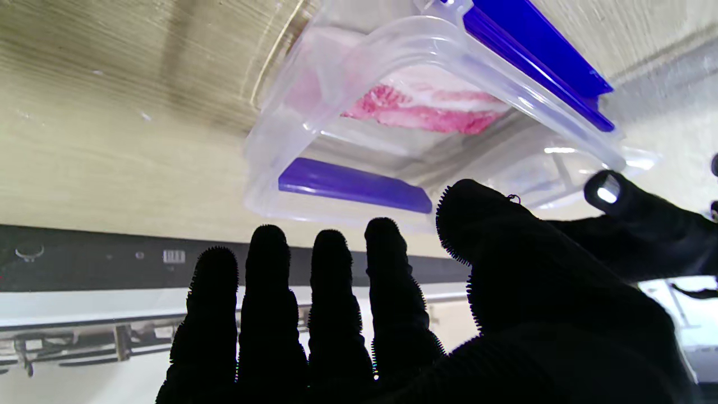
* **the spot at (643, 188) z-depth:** 44.1 centimetres
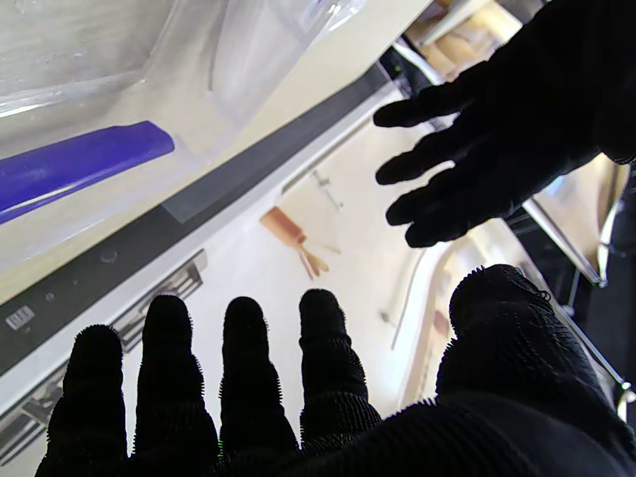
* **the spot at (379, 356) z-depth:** 68.1 centimetres
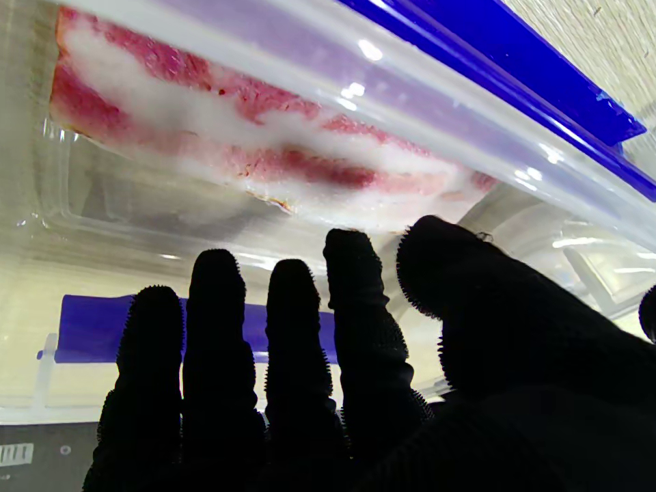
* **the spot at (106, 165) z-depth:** 12.3 centimetres
